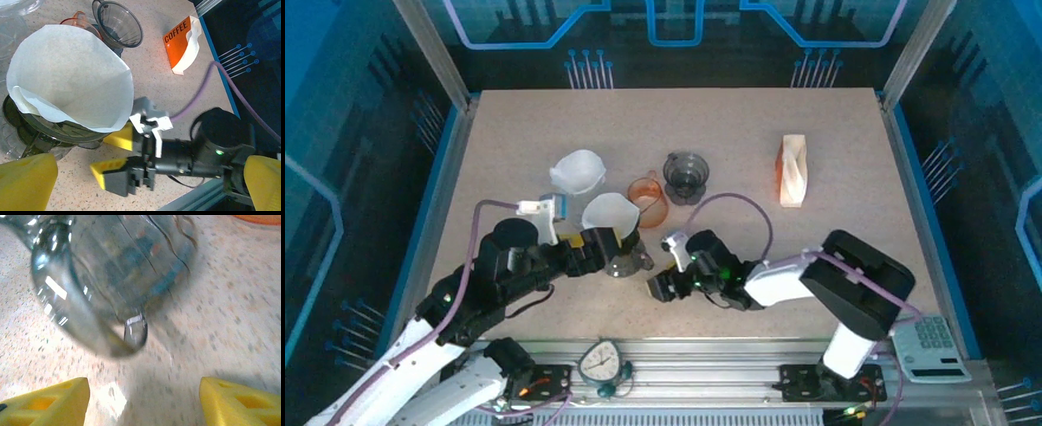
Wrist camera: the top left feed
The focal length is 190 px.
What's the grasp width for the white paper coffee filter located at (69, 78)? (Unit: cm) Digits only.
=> 10.2
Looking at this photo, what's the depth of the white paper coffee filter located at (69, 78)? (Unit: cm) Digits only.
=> 20.4
